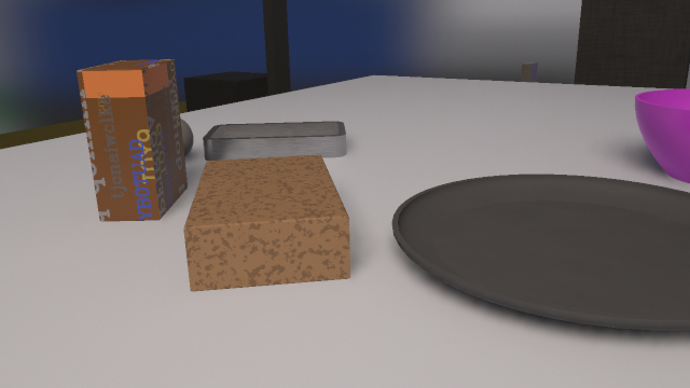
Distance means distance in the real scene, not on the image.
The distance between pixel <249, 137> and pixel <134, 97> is 0.18 m.
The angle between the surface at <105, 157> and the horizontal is 90 degrees.
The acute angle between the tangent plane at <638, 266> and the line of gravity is 90 degrees.
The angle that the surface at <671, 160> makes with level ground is 55 degrees.
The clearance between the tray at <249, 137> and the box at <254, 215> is 0.13 m.
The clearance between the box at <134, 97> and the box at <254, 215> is 0.03 m.
